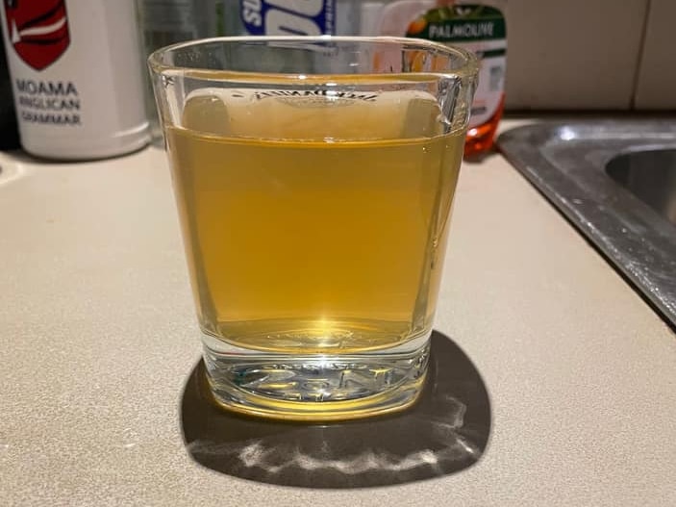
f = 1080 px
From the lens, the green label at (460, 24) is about 480 millimetres away.
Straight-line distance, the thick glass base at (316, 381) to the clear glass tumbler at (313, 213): 44 millimetres.
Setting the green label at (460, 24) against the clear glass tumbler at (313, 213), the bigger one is the clear glass tumbler.
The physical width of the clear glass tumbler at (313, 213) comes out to 67 millimetres.
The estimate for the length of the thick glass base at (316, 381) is 55 millimetres.
